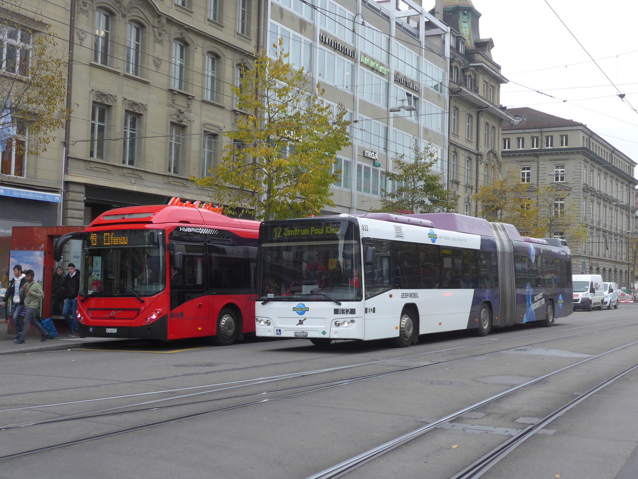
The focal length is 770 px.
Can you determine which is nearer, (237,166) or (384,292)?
(384,292)

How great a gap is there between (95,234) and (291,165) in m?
9.42

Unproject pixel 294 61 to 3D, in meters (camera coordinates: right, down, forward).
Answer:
(-1.15, -8.29, 35.72)

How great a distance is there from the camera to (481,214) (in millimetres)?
51688

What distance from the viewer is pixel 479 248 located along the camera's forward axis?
70.8ft

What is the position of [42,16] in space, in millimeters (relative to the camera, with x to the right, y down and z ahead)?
(-8206, -6598, 22719)

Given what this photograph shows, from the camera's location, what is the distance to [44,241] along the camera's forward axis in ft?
60.9

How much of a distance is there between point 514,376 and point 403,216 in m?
6.83

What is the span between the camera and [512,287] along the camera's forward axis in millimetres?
23812

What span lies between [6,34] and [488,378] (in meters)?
11.8

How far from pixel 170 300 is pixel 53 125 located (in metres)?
4.72

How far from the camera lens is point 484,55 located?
5772cm

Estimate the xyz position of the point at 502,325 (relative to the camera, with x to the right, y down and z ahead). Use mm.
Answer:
(5502, 2595, 23016)

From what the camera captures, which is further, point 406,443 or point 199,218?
point 199,218

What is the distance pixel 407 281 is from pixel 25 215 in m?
12.5

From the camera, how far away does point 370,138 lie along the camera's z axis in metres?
42.2

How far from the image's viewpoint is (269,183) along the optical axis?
24891mm

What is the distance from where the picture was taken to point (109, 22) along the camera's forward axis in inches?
1031

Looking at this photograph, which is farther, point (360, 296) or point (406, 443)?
point (360, 296)

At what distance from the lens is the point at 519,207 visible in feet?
161

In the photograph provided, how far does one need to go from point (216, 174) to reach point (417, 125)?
945 inches

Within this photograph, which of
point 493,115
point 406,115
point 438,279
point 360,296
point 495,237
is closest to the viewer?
point 360,296

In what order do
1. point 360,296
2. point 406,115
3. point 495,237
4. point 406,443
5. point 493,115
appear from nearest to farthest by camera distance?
point 406,443
point 360,296
point 495,237
point 406,115
point 493,115
